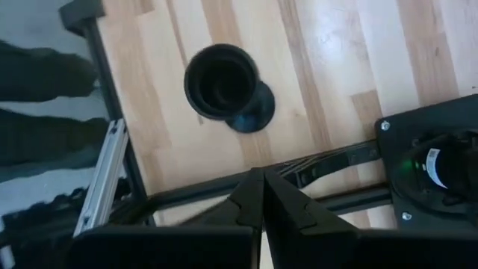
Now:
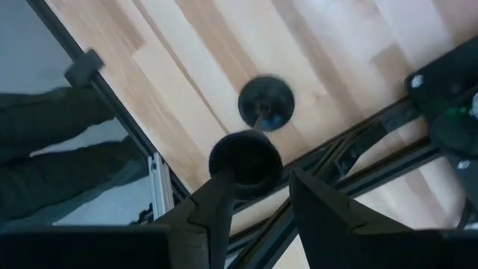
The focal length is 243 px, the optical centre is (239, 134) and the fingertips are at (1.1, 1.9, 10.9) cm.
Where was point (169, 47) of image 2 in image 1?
[175, 21]
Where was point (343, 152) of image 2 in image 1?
[306, 166]
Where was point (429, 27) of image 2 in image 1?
[403, 84]
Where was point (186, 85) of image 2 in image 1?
[178, 63]
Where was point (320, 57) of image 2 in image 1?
[308, 79]
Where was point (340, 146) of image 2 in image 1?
[305, 162]
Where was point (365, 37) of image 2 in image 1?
[351, 76]
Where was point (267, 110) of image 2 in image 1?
[246, 108]
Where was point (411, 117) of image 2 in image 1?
[372, 157]
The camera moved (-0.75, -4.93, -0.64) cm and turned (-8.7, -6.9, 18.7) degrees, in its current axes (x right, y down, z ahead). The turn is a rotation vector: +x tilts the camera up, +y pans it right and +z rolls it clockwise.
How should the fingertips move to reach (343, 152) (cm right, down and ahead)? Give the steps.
Same point in image 1: (306, 166)
Lens distortion: small
Without the rotation = (306, 166) rotated by (8.7, 6.9, -18.7) degrees = (339, 101)
Shift in y = 101 - 152 = -51 px
Pixels from centre = 101 - 134 = -33 px
Depth = (focal length · move down - pixels from centre · move ahead) / shift = (243 · (-4.93) - (-33) · (-0.64)) / (-51) = (-1197.99 - 21.12) / (-51) = -1219.11 / (-51) = 23.9 cm
Right of the camera = (x - centre x) · depth / focal length = (343 - 239) · 23.9 / 243 = 10.2 cm
Down from the camera = (y - centre y) · depth / focal length = (152 - 134) · 23.9 / 243 = 1.8 cm
Offset = (right, down, depth) - fingertips = (10.2, 1.8, 23.9) - (1.1, 1.9, 10.9) = (9.1, -0.1, 13.0) cm
Would closing now pinch that exact spot? no
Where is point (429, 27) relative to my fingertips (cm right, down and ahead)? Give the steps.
Same point in image 1: (403, 84)
Lens distortion: small
Without the rotation = (403, 84) rotated by (8.7, 6.9, -18.7) degrees = (426, -27)
Shift in y = -27 - 27 = -54 px
Pixels from centre = -27 - 134 = -161 px
Depth = (focal length · move down - pixels from centre · move ahead) / shift = (243 · (-4.93) - (-161) · (-0.64)) / (-54) = (-1197.99 - 103.04) / (-54) = -1301.03 / (-54) = 24.1 cm
Right of the camera ≈ 19.1 cm
Down from the camera ≈ -10.8 cm
Offset = (right, down, depth) - fingertips = (19.1, -10.8, 24.1) - (1.1, 1.9, 10.9) = (18.0, -12.7, 13.2) cm
Would closing now pinch that exact spot? no
